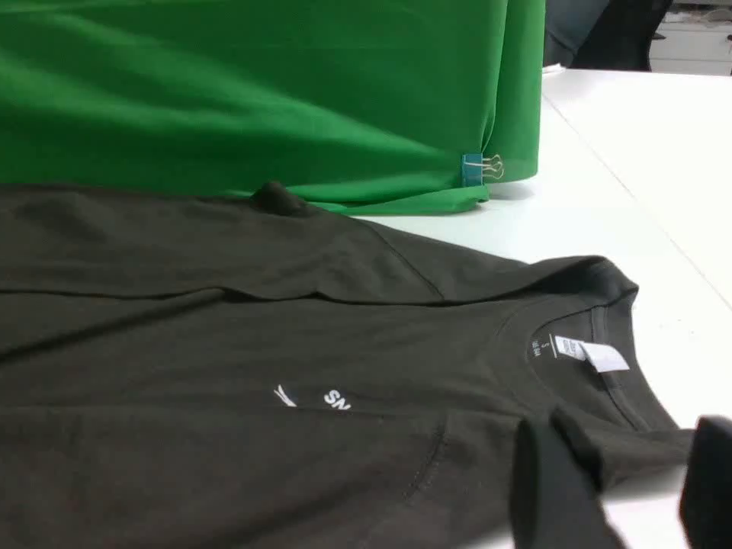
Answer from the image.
Operator: For this photo, is pixel (549, 132) or pixel (113, 39) closer to the camera? Tell me briefly.
Robot: Should be pixel (113, 39).
Operator: For this photo, is pixel (212, 257) or pixel (234, 480) closer to the camera? Tell me briefly.
Robot: Should be pixel (234, 480).
Operator: Quick check: how far is pixel (43, 69) from pixel (212, 257)? (in m) Tell me briefly.
Robot: Somewhere around 0.258 m.
Operator: What is the distance between the camera and pixel (110, 32)? (in m) Tell me briefly.
Robot: Depth: 0.634 m.
Operator: Measure pixel (549, 132) to pixel (110, 32), straight line. (in m) Tell me briefly.
Robot: About 0.544 m apart.
